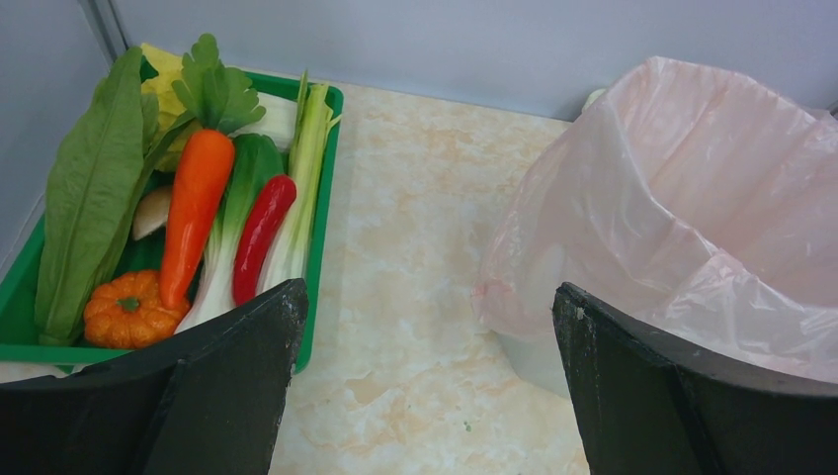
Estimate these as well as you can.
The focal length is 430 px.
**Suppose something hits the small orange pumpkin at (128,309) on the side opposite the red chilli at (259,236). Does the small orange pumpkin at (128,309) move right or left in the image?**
right

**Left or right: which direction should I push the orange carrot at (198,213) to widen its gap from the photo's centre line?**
left

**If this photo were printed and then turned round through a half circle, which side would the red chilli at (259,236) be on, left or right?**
right

